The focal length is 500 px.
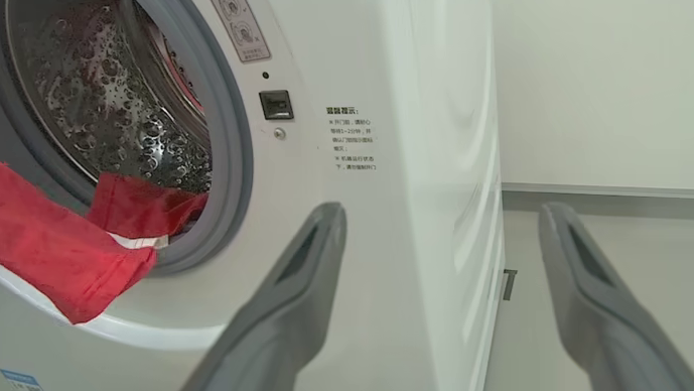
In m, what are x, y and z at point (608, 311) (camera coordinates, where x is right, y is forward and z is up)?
(0.042, 0.075, -0.019)

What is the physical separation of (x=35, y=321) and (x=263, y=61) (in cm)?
43.0

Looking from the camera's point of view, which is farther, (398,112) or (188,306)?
(188,306)

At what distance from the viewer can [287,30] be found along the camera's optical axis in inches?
12.26

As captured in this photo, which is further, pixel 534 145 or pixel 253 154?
pixel 534 145

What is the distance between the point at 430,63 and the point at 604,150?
0.653 meters

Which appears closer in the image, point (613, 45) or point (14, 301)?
point (14, 301)

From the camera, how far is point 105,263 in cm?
36.1

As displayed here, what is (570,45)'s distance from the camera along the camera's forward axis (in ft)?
2.672

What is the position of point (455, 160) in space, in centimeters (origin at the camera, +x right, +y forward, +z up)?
(10.0, 45.9, 3.4)

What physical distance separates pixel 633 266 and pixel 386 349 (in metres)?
0.617

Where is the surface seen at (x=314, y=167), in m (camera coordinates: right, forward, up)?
(-0.024, 0.362, 0.021)

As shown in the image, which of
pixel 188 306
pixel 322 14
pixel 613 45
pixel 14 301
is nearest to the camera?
pixel 322 14

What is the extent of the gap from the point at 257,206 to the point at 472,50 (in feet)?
0.994

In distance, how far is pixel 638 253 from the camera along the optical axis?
843 mm

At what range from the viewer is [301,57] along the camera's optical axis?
0.317 m

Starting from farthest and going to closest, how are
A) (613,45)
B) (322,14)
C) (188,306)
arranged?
(613,45) > (188,306) > (322,14)

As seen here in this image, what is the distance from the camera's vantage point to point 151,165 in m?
0.589

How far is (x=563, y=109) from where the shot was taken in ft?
2.844

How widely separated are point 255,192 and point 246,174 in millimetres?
16

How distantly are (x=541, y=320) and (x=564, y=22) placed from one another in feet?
1.640

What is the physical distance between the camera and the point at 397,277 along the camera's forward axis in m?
0.372

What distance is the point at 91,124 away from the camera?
585 millimetres
